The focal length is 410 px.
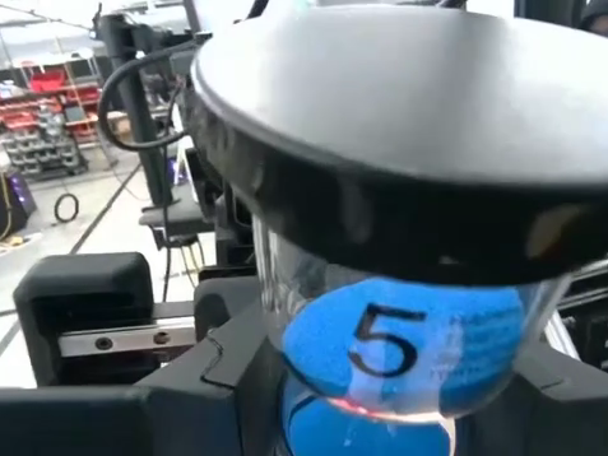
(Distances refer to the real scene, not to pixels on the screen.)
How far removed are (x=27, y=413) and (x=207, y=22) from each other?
32.98 inches

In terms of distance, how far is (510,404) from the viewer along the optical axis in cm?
6.4

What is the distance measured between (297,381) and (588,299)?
27.61 inches

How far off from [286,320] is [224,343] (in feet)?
0.052

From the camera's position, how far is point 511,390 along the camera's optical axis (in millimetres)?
63

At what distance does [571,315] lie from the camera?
602 millimetres

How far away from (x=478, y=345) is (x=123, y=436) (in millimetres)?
44

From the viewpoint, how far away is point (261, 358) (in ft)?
0.236

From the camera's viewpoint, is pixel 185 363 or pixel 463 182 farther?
pixel 185 363

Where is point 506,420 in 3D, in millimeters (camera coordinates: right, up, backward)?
(33, -31, -65)

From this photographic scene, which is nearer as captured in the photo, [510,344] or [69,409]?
[69,409]

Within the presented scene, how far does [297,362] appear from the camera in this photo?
6.6cm

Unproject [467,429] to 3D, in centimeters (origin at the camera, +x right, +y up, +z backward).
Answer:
(3.1, -3.8, -7.5)

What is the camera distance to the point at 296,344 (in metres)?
0.064

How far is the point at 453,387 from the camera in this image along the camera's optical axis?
5.9 centimetres

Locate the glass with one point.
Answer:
(386, 342)

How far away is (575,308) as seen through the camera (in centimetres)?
60.4
